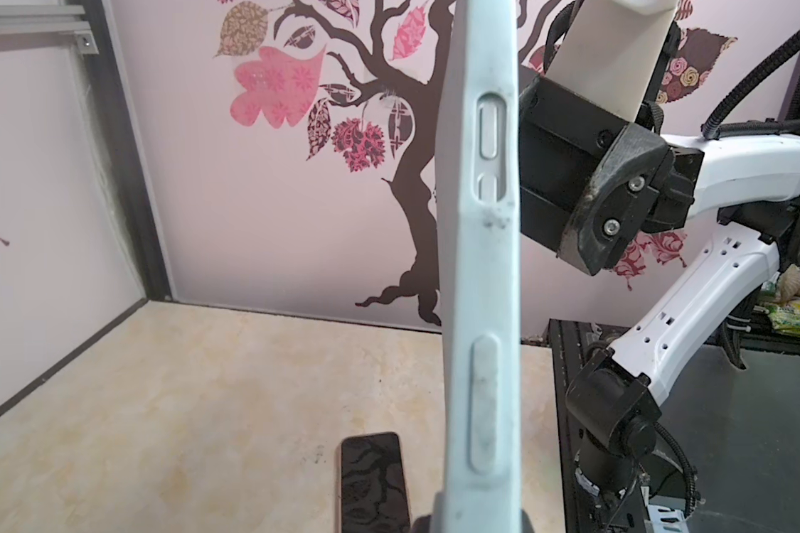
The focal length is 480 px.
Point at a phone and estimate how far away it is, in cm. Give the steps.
Position in the image: (373, 497)
Opposite edges: (338, 497), (407, 497)
Size in the image = 407 - 338 = 69 px
Physical size ≈ 7.5 cm
Distance = focal length · physical size / size in the image = 480 · 7.5 / 69 = 52.2 cm
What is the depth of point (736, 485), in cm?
56.2
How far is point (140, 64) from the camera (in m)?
0.74
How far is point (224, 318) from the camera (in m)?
0.80
